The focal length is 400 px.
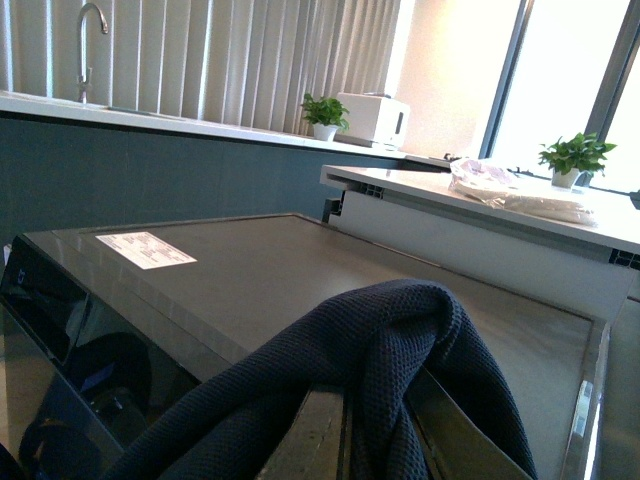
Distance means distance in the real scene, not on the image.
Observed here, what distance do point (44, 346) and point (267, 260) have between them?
10.67 inches

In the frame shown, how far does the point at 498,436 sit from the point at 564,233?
58.0 cm

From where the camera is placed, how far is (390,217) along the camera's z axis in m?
0.753

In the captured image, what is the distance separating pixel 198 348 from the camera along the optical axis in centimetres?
32.0

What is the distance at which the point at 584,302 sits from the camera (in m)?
0.583

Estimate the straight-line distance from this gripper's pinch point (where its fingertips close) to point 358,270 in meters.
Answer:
0.485

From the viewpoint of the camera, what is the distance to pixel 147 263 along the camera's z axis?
454 millimetres

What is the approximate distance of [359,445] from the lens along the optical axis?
2.65 inches

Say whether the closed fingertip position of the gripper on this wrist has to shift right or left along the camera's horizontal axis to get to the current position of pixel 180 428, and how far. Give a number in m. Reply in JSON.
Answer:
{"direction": "left", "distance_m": 0.037}

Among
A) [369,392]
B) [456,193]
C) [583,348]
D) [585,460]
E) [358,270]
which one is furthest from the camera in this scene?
[456,193]

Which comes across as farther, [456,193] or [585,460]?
[456,193]

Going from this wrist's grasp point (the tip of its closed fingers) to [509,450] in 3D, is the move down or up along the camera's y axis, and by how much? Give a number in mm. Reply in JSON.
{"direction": "down", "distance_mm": 24}

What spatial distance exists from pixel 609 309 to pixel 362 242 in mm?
390

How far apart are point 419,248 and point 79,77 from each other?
1521 millimetres

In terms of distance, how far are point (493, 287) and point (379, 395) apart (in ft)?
2.004

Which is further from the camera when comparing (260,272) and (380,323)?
(260,272)

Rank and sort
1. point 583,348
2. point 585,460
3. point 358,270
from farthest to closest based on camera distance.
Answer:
point 358,270 → point 583,348 → point 585,460

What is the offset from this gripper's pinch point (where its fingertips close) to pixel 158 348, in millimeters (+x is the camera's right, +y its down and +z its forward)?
(-136, 60, 214)

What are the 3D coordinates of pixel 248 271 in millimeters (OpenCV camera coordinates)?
(-89, 33, 492)

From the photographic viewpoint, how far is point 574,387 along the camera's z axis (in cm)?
37.4

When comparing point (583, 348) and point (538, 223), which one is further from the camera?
point (538, 223)

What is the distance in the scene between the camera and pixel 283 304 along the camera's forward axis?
1.396ft

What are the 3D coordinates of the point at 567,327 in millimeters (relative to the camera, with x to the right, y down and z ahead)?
(323, 108, 517)

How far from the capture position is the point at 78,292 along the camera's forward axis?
1.264 ft

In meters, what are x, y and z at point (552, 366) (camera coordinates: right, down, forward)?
(0.239, 0.126, 0.408)

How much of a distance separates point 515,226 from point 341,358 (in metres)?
0.631

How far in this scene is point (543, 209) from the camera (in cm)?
61.4
